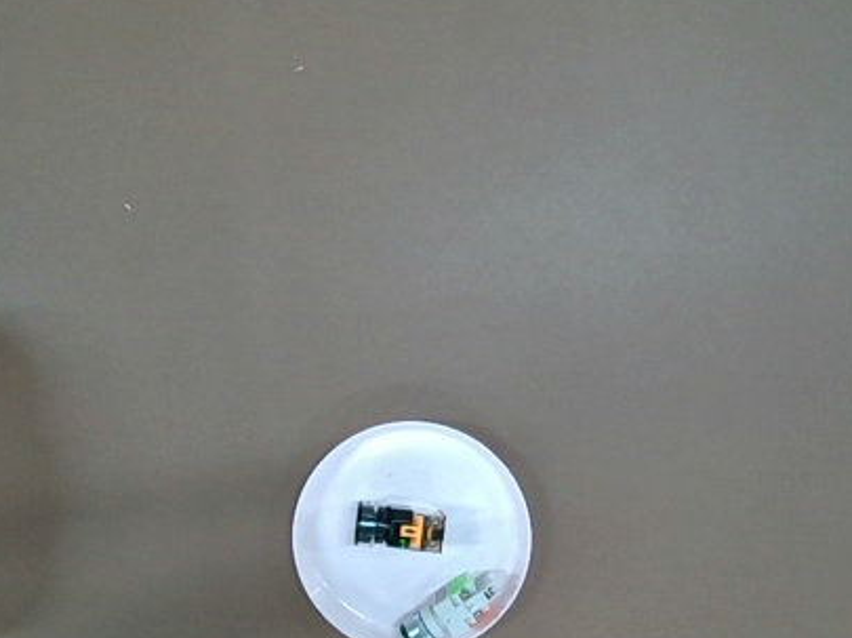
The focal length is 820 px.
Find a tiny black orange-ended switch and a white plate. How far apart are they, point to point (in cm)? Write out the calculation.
Tiny black orange-ended switch: pixel (381, 523), depth ~ 61.2 cm
White plate: pixel (362, 588), depth ~ 64.8 cm
Gap across the image ~ 6.0 cm
Depth gap = 64.8 - 61.2 = 3.6 cm
Distance = sqrt(gap across the image**2 + depth gap**2) = sqrt(6.0**2 + 3.6**2) = 7.0 cm
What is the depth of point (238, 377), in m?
0.636
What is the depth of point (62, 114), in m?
0.616
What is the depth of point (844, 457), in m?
0.639
